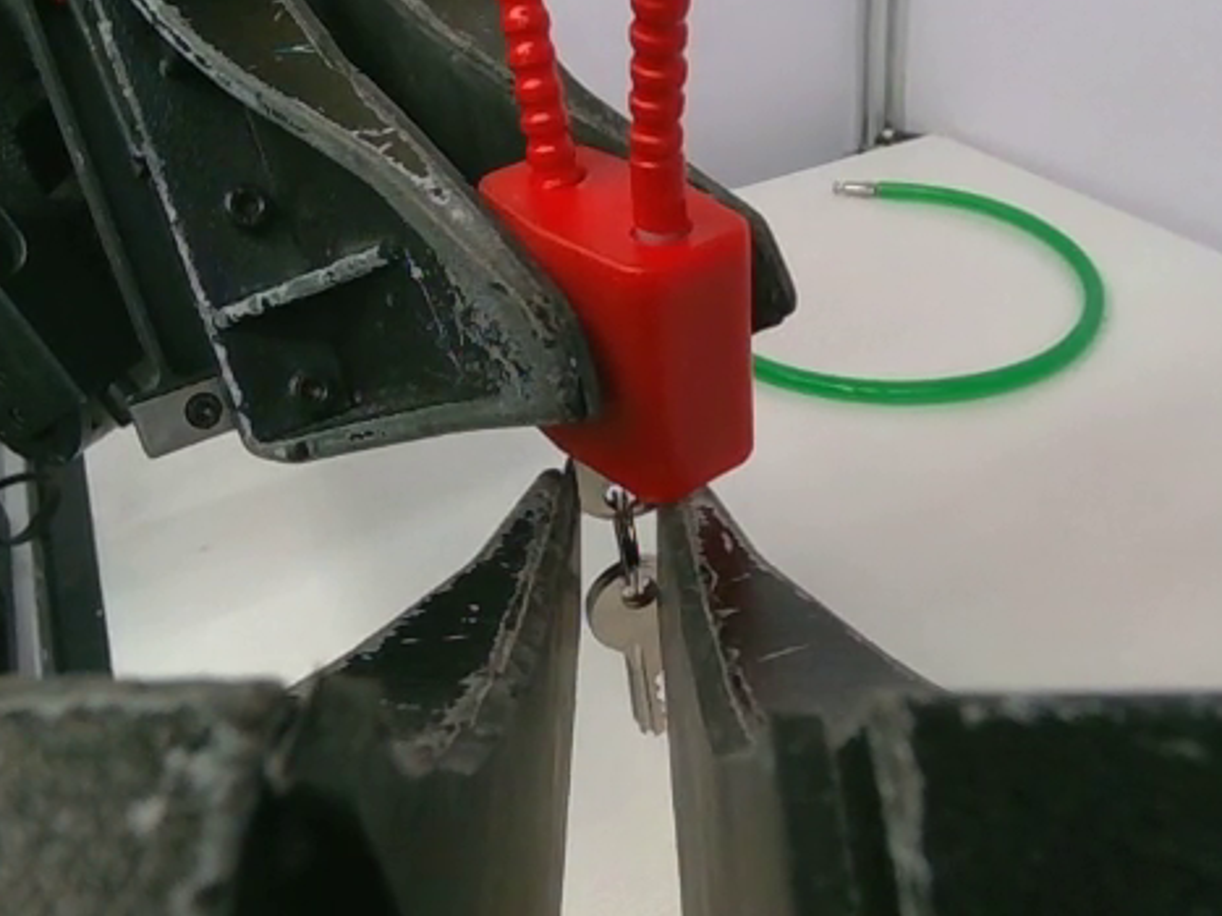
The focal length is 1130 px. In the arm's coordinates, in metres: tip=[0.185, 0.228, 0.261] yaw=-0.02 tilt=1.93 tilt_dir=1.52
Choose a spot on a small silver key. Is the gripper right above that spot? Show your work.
Small silver key: pixel (634, 629)
Going straight down, the gripper lands at: (613, 492)
Error right in the image ≈ 0.001 m
Error up in the image ≈ -0.011 m
Image right, in the arm's axes = (cos(yaw), sin(yaw)) = (cos(-0.02), sin(-0.02)) = (1.000, -0.020)
Image up, in the arm's axes = (-sin(yaw), cos(yaw)) = (0.020, 1.000)
Move = error right × image right + error up × image up = 0.001 × (1.000, -0.020) + (-0.011) × (0.020, 1.000) = (0.001, -0.011) m
Target = tip + move = (0.185, 0.228) + (0.001, -0.011) = (0.186, 0.217) m
Distance to move = √(0.001² + (-0.011)²) = 0.011 m
Lined up (within 0.02 m)? 0.011 < 0.02, so yes
